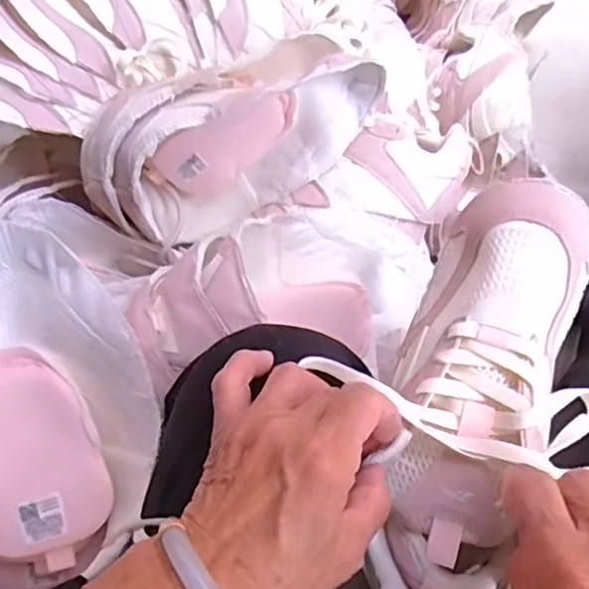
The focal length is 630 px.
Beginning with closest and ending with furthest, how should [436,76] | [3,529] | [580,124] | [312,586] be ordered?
[312,586]
[3,529]
[436,76]
[580,124]

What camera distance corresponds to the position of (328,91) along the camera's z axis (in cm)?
53.2

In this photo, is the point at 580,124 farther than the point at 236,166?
Yes

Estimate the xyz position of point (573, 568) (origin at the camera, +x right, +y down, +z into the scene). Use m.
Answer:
(0.102, 0.100, 0.223)

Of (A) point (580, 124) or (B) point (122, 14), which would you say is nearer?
(B) point (122, 14)

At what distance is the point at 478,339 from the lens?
319 mm

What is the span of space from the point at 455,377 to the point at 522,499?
8.0 cm

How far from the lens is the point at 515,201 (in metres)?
0.338

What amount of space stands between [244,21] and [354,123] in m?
0.127

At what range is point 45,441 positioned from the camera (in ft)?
1.248

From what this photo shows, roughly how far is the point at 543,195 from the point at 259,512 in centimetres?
22.2

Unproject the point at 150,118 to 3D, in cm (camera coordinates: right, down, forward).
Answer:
(-10.5, -12.7, 46.9)

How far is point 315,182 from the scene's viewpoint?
564 mm

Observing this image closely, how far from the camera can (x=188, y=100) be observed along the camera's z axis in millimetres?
466

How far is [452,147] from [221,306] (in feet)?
0.945

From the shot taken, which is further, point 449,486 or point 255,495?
point 449,486

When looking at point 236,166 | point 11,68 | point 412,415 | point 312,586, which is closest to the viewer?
point 312,586

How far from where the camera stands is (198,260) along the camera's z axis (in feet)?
1.462

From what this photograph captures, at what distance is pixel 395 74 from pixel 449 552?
0.533 metres

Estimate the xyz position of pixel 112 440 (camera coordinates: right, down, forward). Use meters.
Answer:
(-0.111, 0.089, 0.380)

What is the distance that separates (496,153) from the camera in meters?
0.672

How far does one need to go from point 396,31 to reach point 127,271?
413 mm

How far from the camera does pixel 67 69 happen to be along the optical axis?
522 mm
